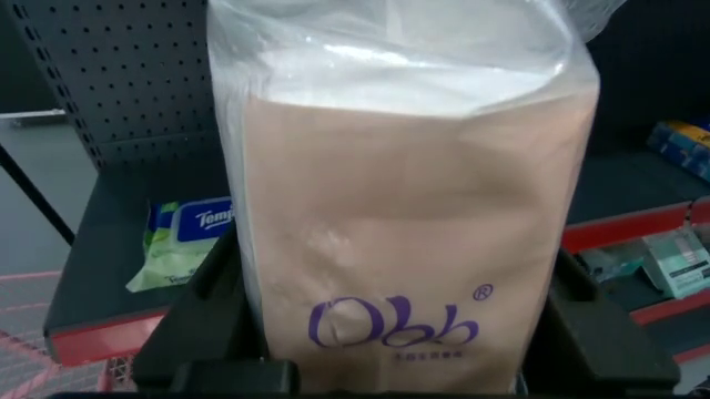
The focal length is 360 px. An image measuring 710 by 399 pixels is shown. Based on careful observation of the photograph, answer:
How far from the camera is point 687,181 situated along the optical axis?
0.63 metres

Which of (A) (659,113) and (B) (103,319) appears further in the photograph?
(A) (659,113)

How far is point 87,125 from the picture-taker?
548mm

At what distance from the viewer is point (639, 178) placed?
625mm

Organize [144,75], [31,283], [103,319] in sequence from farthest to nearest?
[31,283] > [144,75] > [103,319]

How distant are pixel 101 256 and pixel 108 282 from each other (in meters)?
0.05

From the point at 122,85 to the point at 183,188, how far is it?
0.555 feet

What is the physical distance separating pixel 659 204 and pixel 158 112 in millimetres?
794

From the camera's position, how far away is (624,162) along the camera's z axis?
0.66m

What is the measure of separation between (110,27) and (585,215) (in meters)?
0.71

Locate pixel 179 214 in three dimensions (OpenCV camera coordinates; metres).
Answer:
(-0.208, 0.011, 0.436)

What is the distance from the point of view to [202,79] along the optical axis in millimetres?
553

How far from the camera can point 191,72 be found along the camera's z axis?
0.54 m

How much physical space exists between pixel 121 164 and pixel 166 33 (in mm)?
229

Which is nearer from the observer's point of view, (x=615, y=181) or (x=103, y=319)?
(x=103, y=319)

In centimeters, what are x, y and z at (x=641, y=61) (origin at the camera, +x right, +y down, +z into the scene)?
(54.5, -27.2, 69.2)

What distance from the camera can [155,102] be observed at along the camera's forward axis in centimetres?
55.4

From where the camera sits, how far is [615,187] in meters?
0.60

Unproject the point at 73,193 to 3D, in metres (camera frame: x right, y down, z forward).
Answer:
(-1.469, -0.061, 1.918)

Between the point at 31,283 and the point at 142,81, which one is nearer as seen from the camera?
the point at 142,81

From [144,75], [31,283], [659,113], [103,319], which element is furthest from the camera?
[31,283]

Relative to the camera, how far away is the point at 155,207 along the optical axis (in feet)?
1.52

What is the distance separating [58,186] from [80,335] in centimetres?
203.8
